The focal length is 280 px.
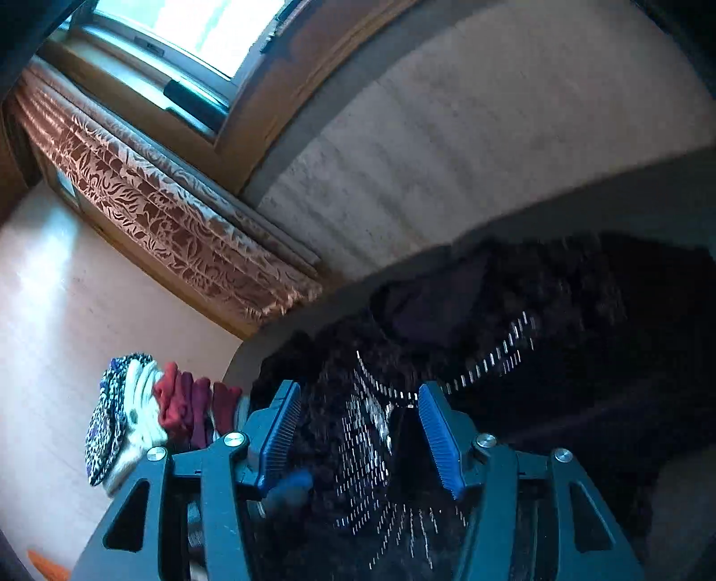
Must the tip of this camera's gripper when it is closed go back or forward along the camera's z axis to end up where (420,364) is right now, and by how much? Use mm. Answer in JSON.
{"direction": "forward", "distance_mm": 111}

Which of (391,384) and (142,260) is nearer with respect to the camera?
(391,384)

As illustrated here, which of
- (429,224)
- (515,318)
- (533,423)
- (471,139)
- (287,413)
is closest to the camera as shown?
(287,413)

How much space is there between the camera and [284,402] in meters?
0.098

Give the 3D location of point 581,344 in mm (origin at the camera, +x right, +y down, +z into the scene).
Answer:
(144, 22, 132)

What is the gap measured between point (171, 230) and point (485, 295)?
0.730 meters

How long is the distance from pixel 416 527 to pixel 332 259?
66.1 centimetres

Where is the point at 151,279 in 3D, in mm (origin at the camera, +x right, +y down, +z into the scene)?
(-1286, -187, 1314)

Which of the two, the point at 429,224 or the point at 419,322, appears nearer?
the point at 419,322

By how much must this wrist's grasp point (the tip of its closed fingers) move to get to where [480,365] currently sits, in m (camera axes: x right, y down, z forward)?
(0.092, 0.006, 0.063)

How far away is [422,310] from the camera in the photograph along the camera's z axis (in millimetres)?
282

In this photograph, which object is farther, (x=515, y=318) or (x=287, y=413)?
(x=515, y=318)

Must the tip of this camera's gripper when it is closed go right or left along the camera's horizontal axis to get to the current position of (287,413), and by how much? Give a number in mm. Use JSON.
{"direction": "left", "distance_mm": 28}

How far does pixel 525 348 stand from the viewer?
168 mm

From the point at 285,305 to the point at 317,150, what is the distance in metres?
0.413

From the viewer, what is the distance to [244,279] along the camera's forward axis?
2.249ft

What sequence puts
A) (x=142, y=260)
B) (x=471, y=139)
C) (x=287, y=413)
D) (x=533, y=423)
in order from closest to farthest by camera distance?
(x=287, y=413) < (x=533, y=423) < (x=471, y=139) < (x=142, y=260)

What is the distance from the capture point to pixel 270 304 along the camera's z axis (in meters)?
0.736

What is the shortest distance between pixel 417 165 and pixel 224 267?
53.7cm

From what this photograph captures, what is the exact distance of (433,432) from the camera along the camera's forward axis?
88 millimetres

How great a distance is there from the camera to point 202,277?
2.342 ft

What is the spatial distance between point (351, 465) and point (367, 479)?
0.088 ft

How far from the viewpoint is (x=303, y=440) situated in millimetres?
305

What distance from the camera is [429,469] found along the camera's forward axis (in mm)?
170

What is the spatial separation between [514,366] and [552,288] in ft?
0.227

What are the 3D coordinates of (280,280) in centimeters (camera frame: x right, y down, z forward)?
(-18.4, -6.8, 61.4)

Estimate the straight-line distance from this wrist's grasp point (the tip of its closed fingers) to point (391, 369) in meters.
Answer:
0.142
